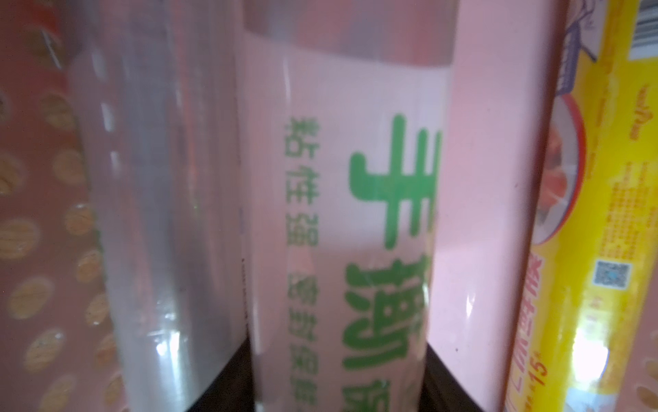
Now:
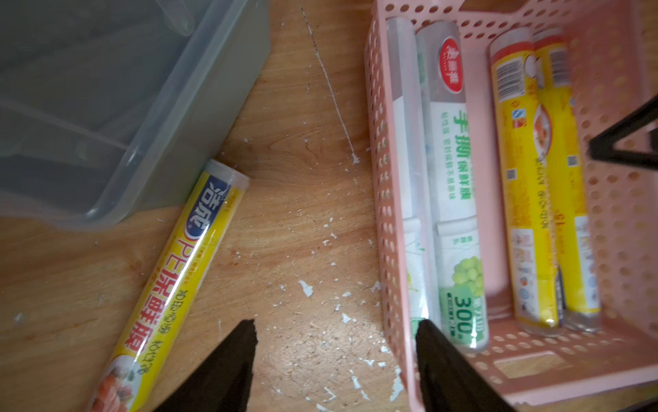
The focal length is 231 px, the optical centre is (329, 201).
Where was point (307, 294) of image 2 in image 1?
out of view
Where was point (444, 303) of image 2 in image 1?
out of view
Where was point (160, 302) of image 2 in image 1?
out of view
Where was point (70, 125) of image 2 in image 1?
out of view
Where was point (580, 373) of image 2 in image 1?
out of view
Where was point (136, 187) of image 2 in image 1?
out of view
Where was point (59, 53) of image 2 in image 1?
out of view
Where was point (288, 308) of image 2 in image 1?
out of view
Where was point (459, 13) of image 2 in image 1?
out of view
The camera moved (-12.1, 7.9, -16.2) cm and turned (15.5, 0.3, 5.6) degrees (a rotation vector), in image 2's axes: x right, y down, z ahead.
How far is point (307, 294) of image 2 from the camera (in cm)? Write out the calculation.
In image 1: out of view, so can't triangulate
Depth ≈ 24.5 cm
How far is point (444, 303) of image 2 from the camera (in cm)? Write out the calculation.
In image 1: out of view, so can't triangulate
Depth ≈ 22.2 cm
